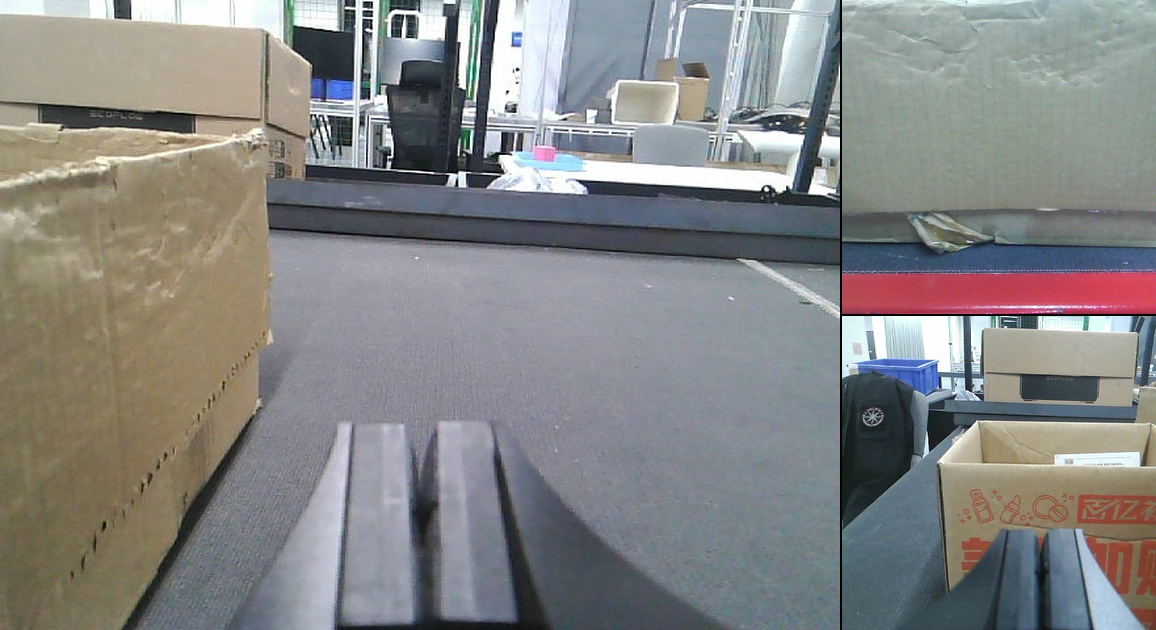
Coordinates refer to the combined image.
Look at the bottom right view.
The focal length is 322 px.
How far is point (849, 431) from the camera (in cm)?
111.3
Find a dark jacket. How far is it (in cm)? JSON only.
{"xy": [869, 440], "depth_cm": 114.2}
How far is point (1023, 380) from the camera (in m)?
0.985
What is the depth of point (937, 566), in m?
0.365
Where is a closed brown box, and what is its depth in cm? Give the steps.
Location: (1058, 367)
Endpoints: (983, 364), (1134, 369)
Span in the image = √((1134 - 983)² + (369 - 364)²) = 151 px
Physical span ≈ 46.0 cm
Depth = focal length · physical span / span in the image = 322 · 46.0 / 151 = 98.1 cm
